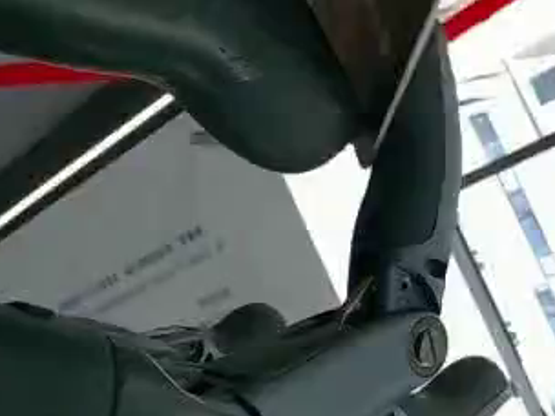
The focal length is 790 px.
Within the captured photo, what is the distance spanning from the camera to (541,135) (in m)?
3.68

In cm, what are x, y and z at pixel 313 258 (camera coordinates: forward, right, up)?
(326.1, 15.4, -20.4)

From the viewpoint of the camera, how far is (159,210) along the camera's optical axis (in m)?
3.79

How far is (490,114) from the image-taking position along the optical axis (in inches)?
150.41

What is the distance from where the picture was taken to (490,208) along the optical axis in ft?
12.86

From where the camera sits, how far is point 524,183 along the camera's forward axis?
3.79 m

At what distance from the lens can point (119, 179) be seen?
12.928ft

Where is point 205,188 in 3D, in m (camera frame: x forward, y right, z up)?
(3.601, -0.312, 0.088)

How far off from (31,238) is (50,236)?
156mm

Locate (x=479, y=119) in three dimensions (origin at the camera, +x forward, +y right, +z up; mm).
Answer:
(3861, 1013, 443)

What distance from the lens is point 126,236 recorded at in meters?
3.94

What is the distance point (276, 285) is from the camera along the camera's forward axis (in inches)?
133.99

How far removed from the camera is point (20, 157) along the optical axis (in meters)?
4.40
